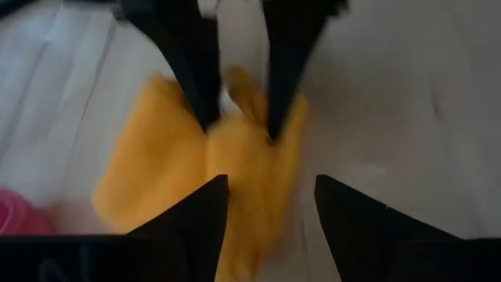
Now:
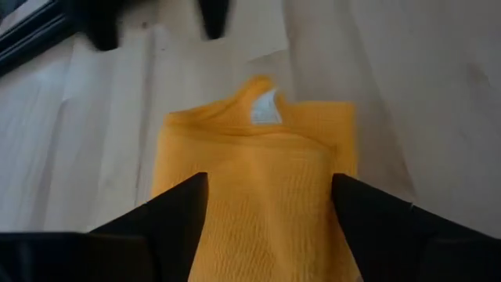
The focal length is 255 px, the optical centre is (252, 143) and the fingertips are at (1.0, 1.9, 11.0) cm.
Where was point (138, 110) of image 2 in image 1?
[98, 58]
